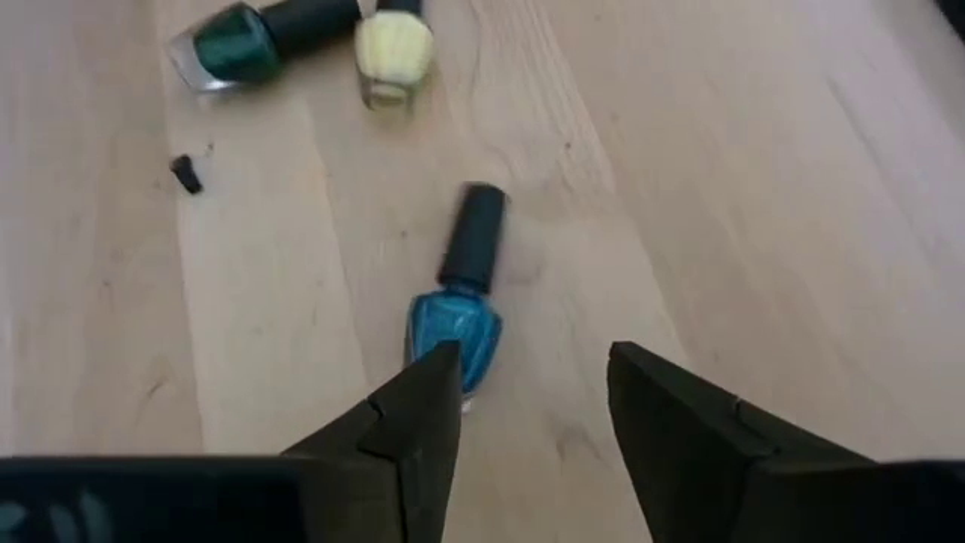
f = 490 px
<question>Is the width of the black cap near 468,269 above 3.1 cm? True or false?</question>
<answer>False</answer>
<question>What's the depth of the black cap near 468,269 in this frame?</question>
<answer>14.0 cm</answer>
